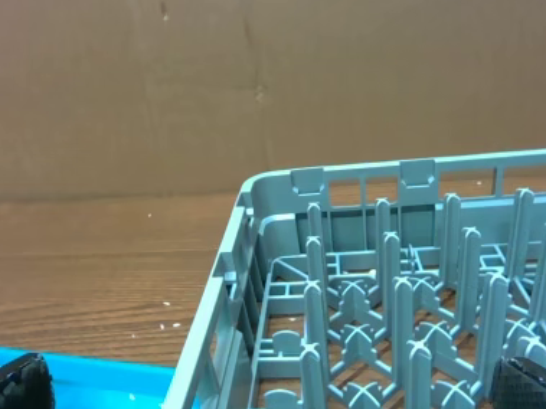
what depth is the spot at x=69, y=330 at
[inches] 16.4
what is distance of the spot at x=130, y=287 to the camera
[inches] 18.5
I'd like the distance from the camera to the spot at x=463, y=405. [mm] 265
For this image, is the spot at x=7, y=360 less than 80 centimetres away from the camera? yes
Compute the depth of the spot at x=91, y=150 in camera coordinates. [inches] 26.4
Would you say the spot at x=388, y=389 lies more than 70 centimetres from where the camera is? no
